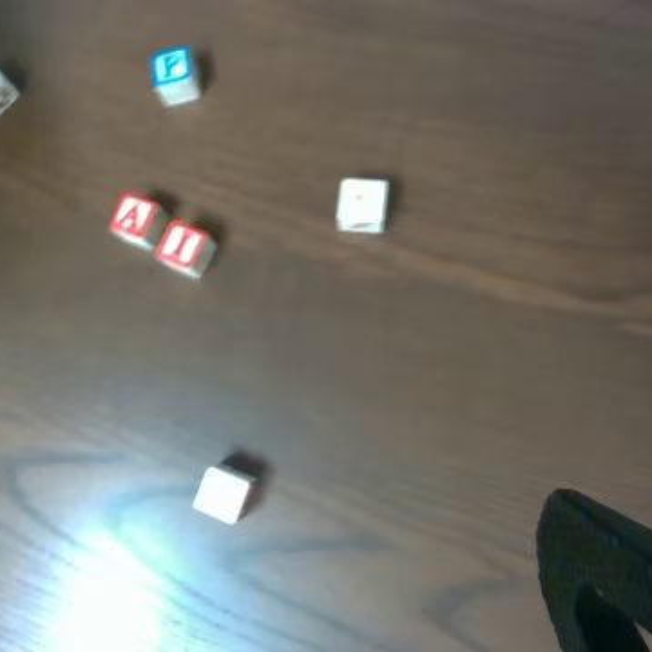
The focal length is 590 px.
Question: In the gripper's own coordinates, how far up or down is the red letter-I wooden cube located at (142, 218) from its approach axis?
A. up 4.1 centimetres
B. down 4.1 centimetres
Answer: B

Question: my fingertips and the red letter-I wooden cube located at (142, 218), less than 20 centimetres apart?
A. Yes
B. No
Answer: B

